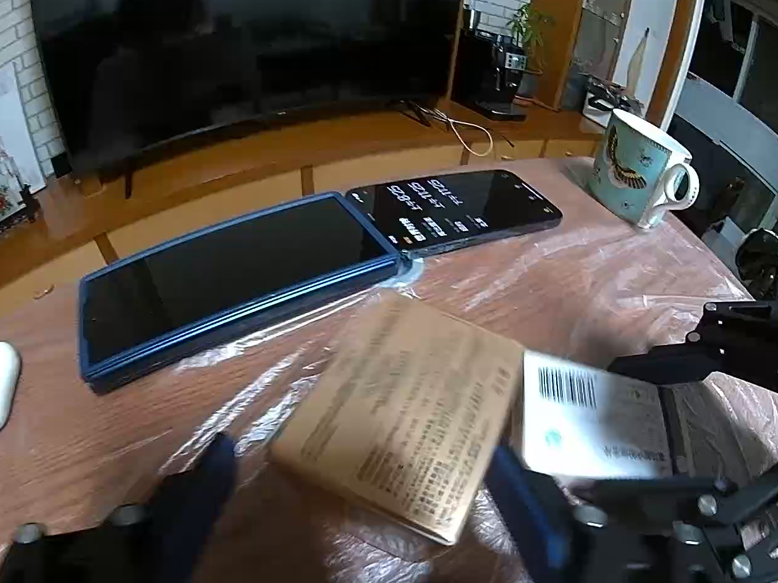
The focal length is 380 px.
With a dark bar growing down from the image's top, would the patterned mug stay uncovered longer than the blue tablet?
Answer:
no
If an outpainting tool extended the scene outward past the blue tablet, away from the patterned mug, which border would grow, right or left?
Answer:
left
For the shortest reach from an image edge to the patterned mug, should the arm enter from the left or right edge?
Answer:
right
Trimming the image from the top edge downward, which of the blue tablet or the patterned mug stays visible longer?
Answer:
the blue tablet
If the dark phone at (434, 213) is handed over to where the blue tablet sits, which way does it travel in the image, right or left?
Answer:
left
